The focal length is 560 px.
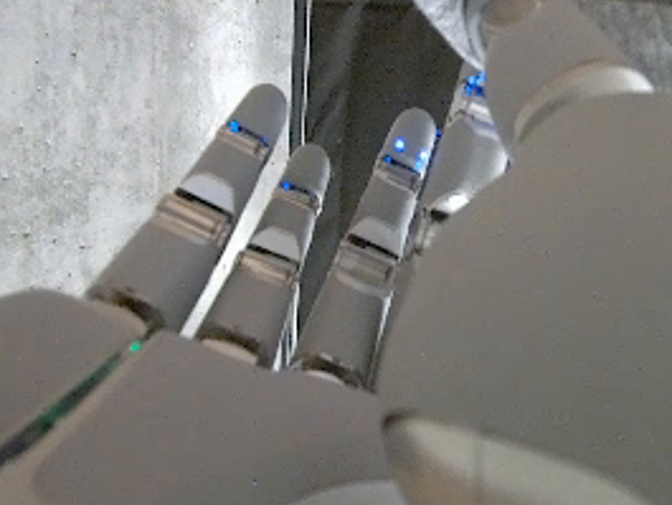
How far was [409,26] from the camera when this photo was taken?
71.6 cm

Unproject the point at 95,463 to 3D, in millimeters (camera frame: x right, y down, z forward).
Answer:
(-24, 19, 59)

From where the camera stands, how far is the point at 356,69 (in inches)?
29.52

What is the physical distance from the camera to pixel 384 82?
2.430ft

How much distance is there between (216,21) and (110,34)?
187 millimetres

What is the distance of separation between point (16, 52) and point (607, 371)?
1.850 feet

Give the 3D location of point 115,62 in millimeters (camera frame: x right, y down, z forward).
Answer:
(-230, -186, 601)

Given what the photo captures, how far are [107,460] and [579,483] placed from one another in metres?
0.04

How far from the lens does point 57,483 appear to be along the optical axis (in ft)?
0.18

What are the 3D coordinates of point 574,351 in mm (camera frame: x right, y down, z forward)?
(21, 8, 48)

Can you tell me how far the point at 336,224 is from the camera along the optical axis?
0.80 meters

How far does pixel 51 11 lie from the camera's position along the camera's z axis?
52.1cm

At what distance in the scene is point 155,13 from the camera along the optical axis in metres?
0.64

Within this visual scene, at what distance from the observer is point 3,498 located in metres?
0.05

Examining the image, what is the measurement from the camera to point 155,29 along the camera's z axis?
0.65m
